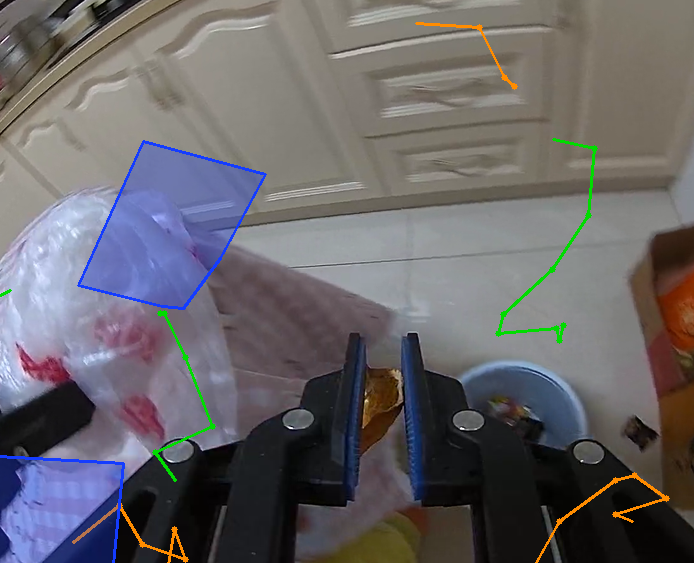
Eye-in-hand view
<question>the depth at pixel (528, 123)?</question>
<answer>Approx. 71.4 centimetres</answer>
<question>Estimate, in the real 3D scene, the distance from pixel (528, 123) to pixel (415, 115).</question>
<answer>Approx. 24.6 centimetres</answer>
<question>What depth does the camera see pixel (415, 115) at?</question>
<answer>Approx. 75.2 centimetres</answer>
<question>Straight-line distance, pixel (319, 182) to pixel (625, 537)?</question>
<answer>Approx. 101.1 centimetres</answer>
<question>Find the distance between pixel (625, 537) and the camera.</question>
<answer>Approx. 4.2 centimetres</answer>
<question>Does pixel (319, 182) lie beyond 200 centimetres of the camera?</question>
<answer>Nope</answer>
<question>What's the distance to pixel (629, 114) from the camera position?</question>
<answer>Approx. 62.3 centimetres</answer>
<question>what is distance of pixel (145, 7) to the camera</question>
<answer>Approx. 54.0 centimetres</answer>
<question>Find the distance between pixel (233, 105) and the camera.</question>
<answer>Approx. 78.0 centimetres</answer>
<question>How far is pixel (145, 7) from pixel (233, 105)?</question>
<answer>Approx. 30.9 centimetres</answer>
